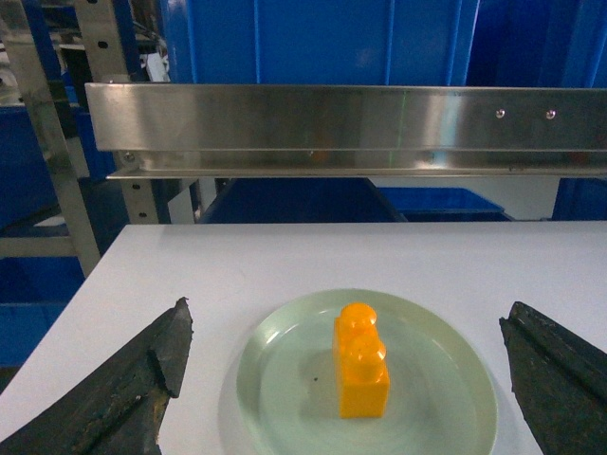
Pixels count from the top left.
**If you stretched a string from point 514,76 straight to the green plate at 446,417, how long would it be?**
405 millimeters

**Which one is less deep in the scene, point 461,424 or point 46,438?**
point 46,438

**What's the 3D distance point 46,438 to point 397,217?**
653 millimeters

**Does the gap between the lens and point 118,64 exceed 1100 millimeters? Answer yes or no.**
no

